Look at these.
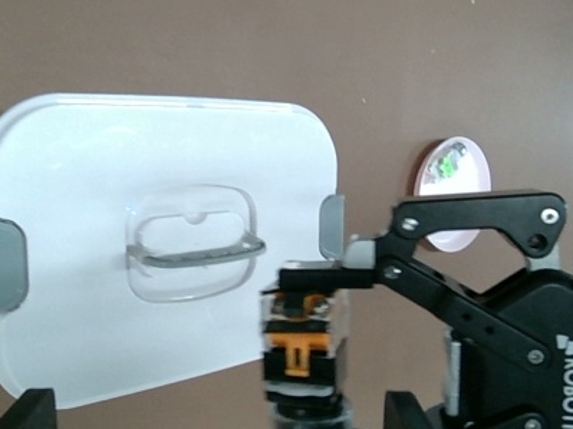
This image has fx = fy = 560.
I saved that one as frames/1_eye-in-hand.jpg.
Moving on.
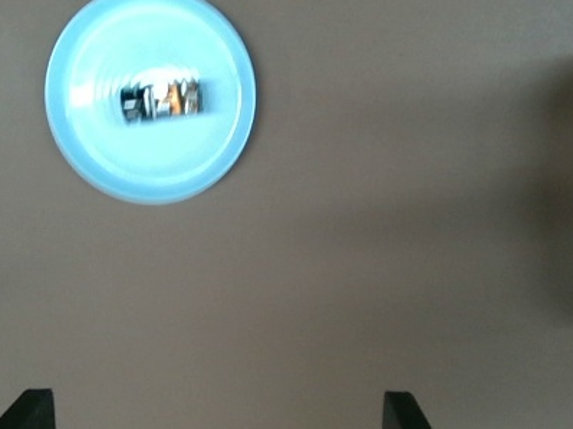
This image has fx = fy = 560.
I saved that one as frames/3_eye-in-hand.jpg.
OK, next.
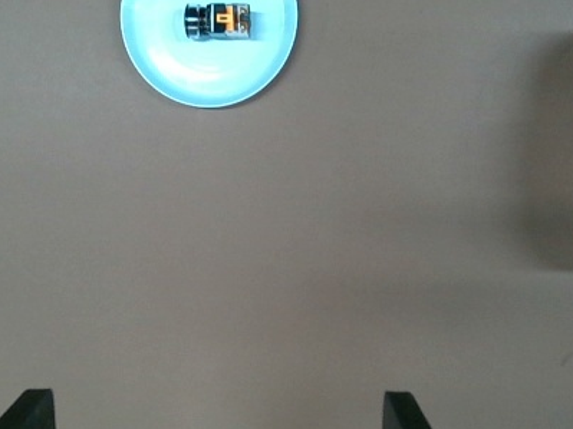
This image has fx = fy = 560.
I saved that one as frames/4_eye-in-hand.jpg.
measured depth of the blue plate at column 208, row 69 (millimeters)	593
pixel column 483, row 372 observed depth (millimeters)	653
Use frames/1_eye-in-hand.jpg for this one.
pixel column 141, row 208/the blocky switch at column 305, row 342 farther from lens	pixel column 141, row 208
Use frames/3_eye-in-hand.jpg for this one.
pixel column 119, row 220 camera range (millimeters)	520
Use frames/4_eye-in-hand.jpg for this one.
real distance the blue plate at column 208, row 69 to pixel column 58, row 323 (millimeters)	342
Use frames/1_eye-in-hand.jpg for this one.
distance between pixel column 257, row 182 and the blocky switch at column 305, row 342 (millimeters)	309
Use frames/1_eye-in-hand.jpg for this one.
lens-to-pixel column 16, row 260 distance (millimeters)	376
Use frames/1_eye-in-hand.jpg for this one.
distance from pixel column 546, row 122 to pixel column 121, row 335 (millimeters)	944
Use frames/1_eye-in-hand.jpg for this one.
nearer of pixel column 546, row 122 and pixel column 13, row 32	pixel column 13, row 32
